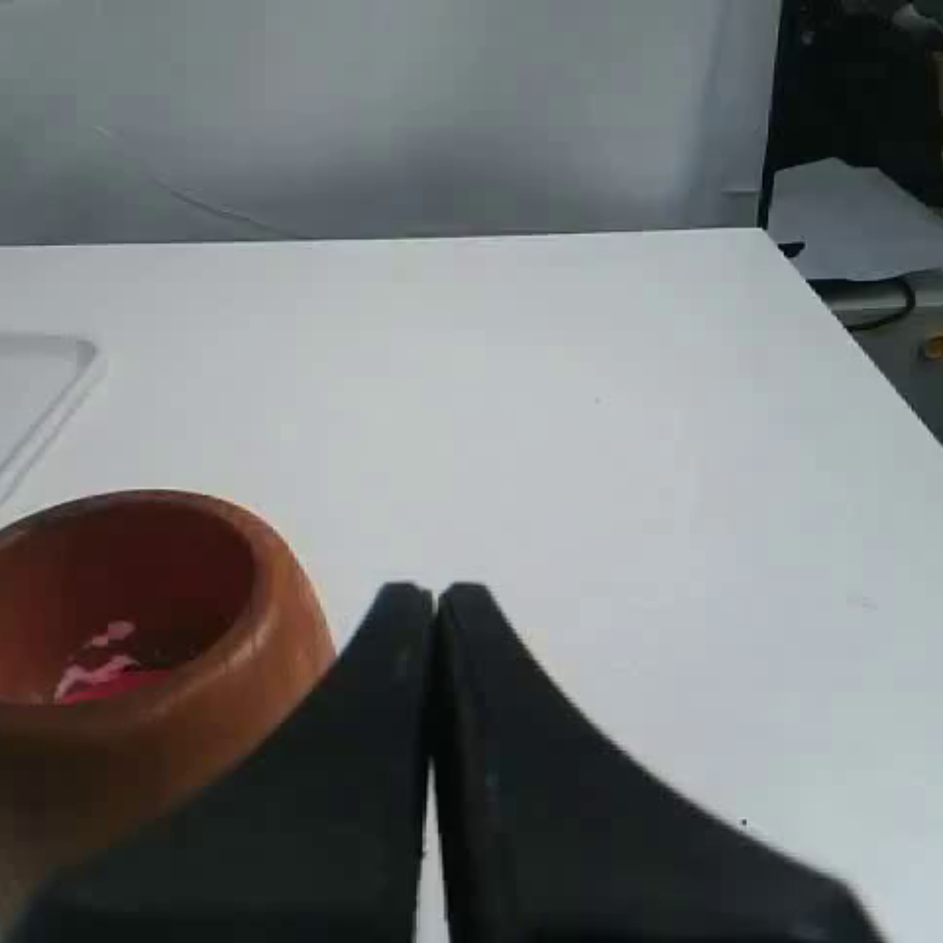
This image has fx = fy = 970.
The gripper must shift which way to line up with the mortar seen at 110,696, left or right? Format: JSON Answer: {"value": "left"}
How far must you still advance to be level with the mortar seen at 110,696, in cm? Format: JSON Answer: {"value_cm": 8.5}
